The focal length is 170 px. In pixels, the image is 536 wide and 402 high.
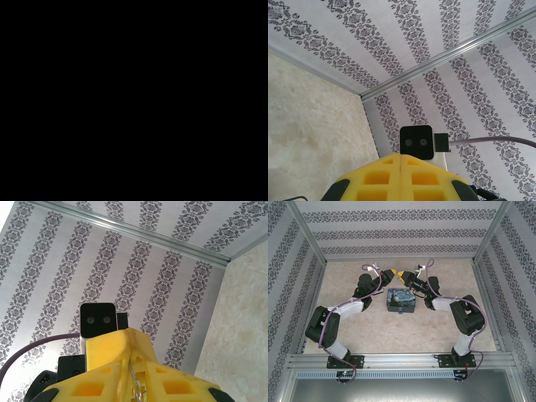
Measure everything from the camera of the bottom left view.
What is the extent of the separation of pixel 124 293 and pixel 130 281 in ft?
0.181

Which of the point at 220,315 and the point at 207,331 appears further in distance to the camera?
the point at 207,331

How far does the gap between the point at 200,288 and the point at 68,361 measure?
26.08 inches

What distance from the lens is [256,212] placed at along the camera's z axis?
0.453m

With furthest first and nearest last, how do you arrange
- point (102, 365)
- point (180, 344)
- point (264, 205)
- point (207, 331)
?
point (180, 344)
point (207, 331)
point (264, 205)
point (102, 365)

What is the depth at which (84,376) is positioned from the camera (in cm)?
7.3

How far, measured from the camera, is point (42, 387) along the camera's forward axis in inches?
8.18

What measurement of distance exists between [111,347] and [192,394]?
0.059 metres

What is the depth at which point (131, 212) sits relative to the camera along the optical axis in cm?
63.7

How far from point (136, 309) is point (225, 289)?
1.111ft

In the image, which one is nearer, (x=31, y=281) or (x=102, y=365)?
(x=102, y=365)

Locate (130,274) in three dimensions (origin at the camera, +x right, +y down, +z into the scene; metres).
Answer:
(-0.015, -0.114, 0.727)

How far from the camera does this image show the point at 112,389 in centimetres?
6.4

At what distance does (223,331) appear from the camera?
53.0 cm

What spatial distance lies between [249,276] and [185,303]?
0.884ft

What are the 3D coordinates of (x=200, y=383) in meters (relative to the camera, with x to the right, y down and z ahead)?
(0.026, 0.032, 0.066)

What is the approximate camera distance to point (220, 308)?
0.598 metres

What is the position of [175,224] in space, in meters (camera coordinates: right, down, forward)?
(0.149, -0.274, 0.618)

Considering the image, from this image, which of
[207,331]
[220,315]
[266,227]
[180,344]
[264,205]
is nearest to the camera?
[264,205]

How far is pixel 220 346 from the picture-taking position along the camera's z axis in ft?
1.693

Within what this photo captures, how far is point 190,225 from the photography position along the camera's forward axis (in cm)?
59.6

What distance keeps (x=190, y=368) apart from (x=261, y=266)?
0.442 meters

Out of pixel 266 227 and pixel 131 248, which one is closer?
pixel 266 227
